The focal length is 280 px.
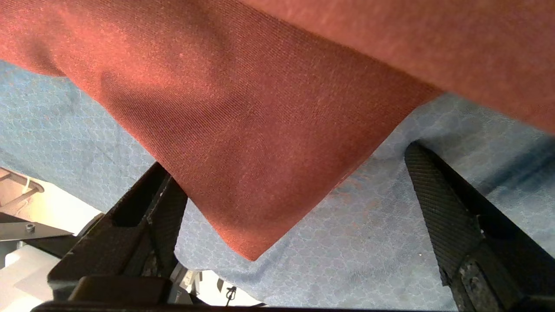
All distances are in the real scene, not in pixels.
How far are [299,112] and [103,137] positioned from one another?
0.133 m

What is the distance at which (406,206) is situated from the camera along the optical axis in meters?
0.122

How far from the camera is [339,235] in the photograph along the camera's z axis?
141 millimetres

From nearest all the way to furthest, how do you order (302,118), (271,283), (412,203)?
(302,118) < (412,203) < (271,283)

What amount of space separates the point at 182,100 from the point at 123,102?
0.025 metres

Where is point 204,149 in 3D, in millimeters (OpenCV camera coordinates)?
(-26, -3, 101)

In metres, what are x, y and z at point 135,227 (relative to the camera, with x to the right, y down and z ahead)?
(-0.037, 0.018, 0.073)

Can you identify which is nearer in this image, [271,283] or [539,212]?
[539,212]

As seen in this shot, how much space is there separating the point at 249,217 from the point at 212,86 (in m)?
0.050

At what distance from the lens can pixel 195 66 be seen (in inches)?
3.68

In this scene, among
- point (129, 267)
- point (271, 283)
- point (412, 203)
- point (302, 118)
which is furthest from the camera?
point (271, 283)

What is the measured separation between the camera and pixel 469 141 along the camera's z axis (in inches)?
4.03

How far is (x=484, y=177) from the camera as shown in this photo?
10.6cm

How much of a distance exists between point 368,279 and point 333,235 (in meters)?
0.033

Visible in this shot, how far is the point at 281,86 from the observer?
88 millimetres

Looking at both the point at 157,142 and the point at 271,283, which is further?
the point at 271,283

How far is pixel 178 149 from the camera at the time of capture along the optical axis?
0.101 metres

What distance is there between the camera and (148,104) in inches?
4.07

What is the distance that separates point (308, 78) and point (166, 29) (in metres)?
0.050

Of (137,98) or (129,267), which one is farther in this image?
(137,98)

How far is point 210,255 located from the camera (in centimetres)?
19.1

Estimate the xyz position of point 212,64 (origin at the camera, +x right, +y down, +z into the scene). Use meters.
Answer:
(-0.021, -0.031, 0.092)
